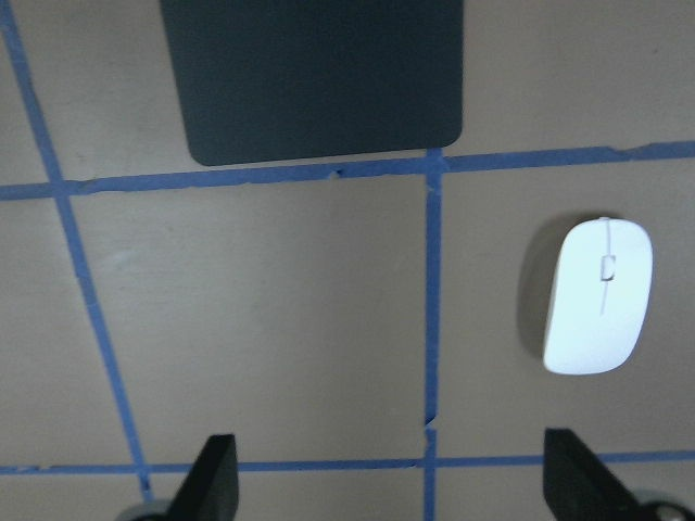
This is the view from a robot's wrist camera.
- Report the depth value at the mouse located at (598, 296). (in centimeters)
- 31.4cm
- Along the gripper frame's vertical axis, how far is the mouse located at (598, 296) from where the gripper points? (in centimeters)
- 2.1cm up
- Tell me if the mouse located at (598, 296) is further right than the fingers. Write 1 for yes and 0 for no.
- 1
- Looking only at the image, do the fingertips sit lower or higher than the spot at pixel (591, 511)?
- higher
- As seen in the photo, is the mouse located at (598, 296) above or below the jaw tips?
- above
